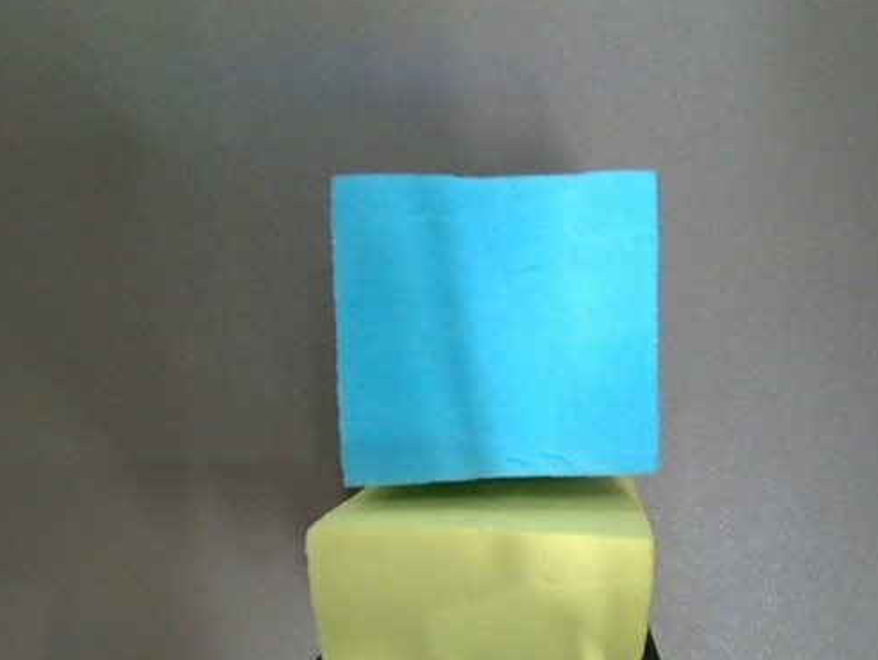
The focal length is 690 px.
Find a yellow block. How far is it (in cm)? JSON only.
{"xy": [482, 607], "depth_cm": 12.8}
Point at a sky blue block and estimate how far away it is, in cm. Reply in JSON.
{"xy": [496, 296], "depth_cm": 13.2}
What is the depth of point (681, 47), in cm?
18.5
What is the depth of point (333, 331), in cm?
18.7
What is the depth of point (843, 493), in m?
0.197
